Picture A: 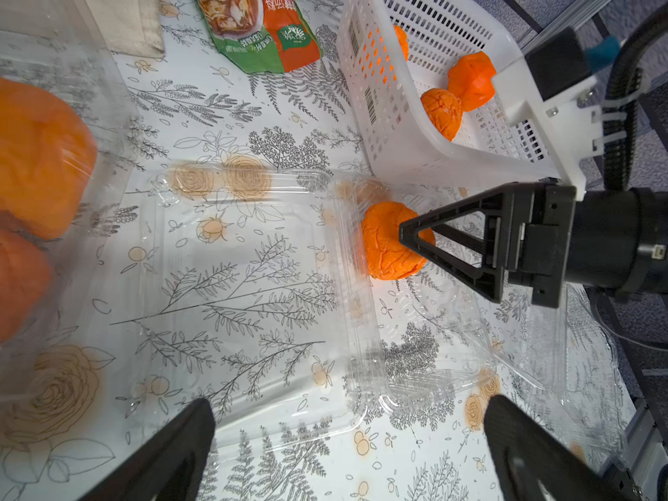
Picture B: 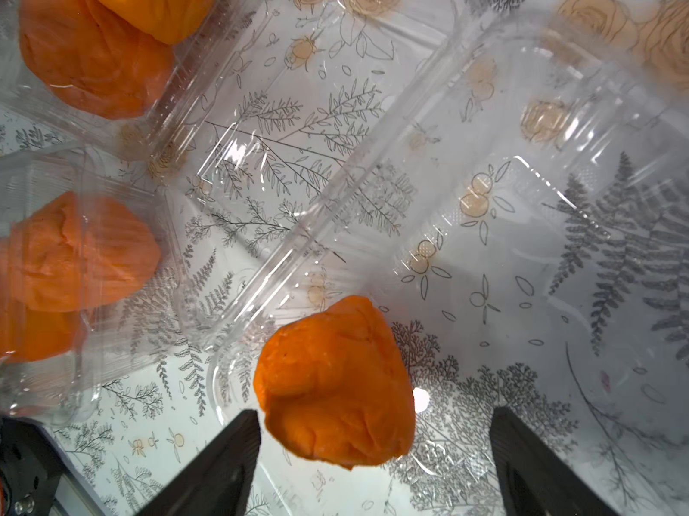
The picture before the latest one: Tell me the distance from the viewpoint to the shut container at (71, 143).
~13.0 centimetres
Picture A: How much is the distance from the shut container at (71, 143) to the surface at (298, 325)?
~16.2 centimetres
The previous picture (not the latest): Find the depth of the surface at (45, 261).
~13.8 centimetres
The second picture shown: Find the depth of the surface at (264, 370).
~10.1 centimetres
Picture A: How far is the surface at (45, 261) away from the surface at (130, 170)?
~8.3 centimetres
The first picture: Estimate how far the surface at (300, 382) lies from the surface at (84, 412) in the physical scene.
~12.0 centimetres
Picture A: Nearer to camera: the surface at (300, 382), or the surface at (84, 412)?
the surface at (84, 412)
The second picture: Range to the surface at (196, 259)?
~20.7 centimetres
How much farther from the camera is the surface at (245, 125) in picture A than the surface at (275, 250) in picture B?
7.7 centimetres
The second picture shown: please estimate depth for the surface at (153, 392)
~21.8 centimetres
